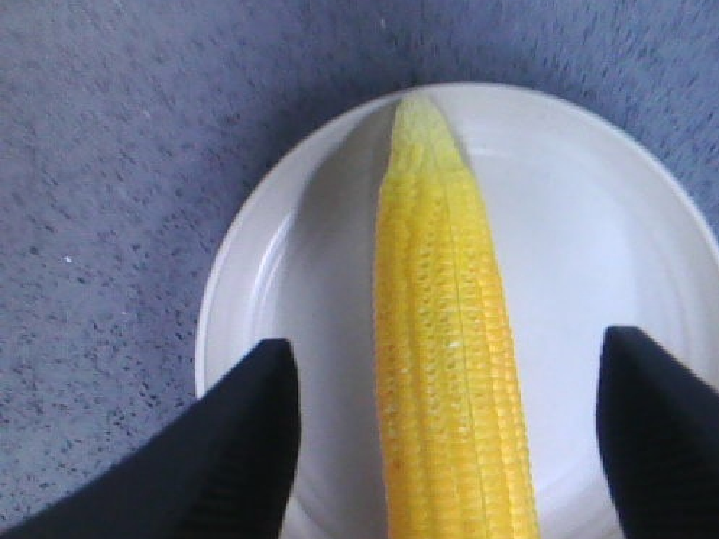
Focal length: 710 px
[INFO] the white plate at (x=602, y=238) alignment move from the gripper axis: right by 6.4 cm, down by 4.5 cm
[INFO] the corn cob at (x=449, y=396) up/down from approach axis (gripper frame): down by 7.1 cm
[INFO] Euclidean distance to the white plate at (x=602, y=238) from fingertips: 17.3 cm
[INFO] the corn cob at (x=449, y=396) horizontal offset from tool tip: right by 0.2 cm
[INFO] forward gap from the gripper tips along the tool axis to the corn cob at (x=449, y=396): 9.1 cm
